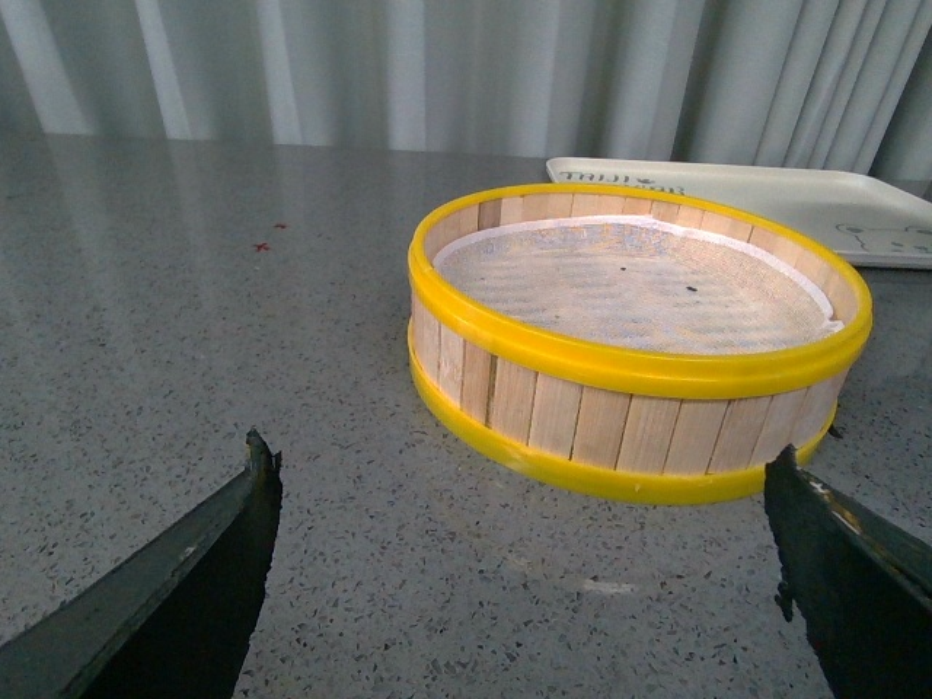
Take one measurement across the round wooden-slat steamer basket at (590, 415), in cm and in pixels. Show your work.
Physical size ~ 18.2 cm
Edges: (412, 311), (845, 376)
Apparent size = sqrt((845 - 412)**2 + (376 - 311)**2) = 438 px
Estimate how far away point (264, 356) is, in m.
0.312
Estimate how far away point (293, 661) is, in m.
0.170
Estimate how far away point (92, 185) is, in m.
0.559
